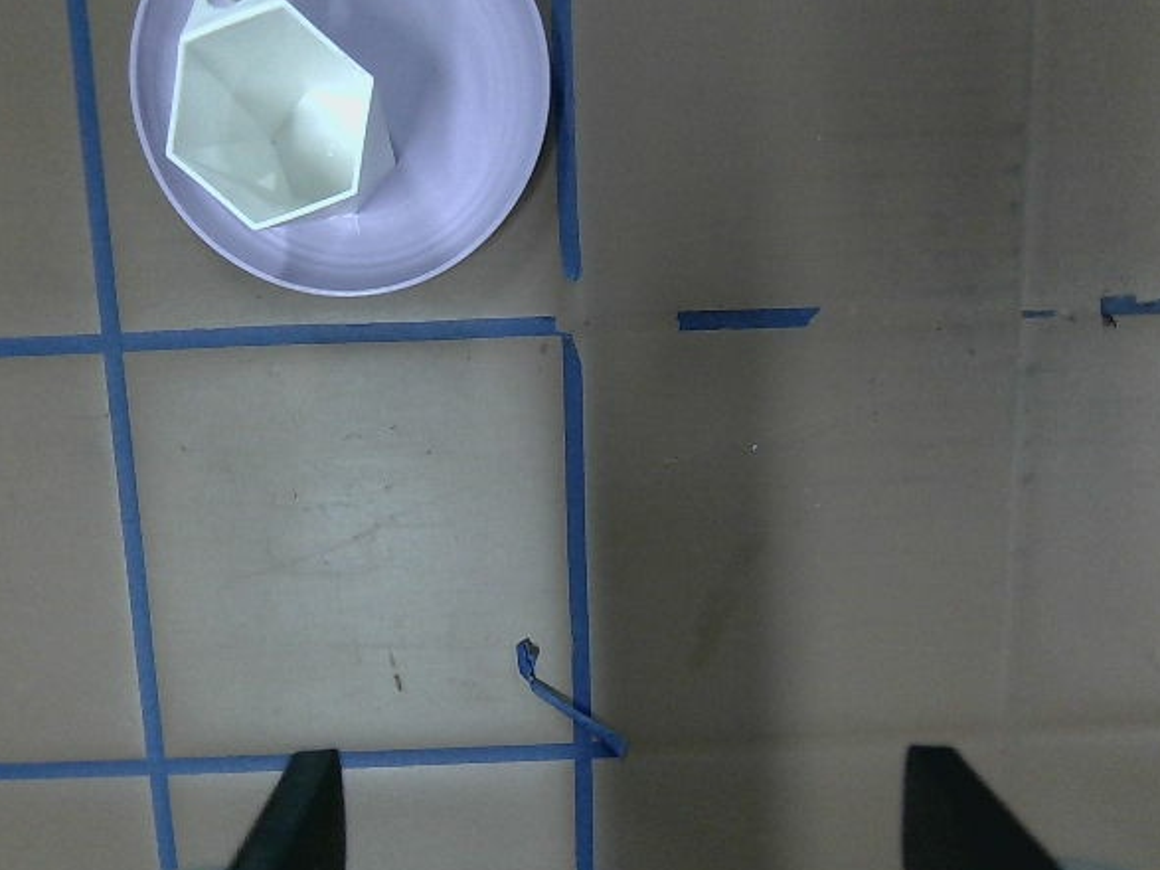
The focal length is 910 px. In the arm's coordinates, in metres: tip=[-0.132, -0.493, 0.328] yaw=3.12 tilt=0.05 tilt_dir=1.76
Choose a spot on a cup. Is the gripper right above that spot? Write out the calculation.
Cup: at (275, 121)
Spot straight below the gripper: (573, 440)
Error right in the image: about -0.146 m
Error up in the image: about 0.163 m
Image right, in the arm's axes = (cos(yaw), sin(yaw)) = (cos(3.12), sin(3.12)) = (-1.000, 0.022)
Image up, in the arm's axes = (-sin(yaw), cos(yaw)) = (-0.022, -1.000)
Move = error right * image right + error up * image up = -0.146 * (-1.000, 0.022) + 0.163 * (-0.022, -1.000) = (0.142, -0.166) m
Goal = tip + move = (-0.132, -0.493) + (0.142, -0.166) = (0.010, -0.659) m
Distance to move = sqrt(0.142^2 + (-0.166)^2) = 0.218 m
Lined up (within 0.02 m)? 0.218 >= 0.02, so no
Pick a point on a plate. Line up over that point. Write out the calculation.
Plate: at (455, 171)
Spot straight below the gripper: (573, 440)
Error right in the image: about -0.058 m
Error up in the image: about 0.139 m
Image right, in the arm's axes = (cos(yaw), sin(yaw)) = (cos(3.12), sin(3.12)) = (-1.000, 0.022)
Image up, in the arm's axes = (-sin(yaw), cos(yaw)) = (-0.022, -1.000)
Move = error right * image right + error up * image up = -0.058 * (-1.000, 0.022) + 0.139 * (-0.022, -1.000) = (0.055, -0.140) m
Goal = tip + move = (-0.132, -0.493) + (0.055, -0.140) = (-0.077, -0.633) m
Distance to move = sqrt(0.055^2 + (-0.140)^2) = 0.150 m
Lined up before the move (within 0.02 m)? 0.150 >= 0.02, so no
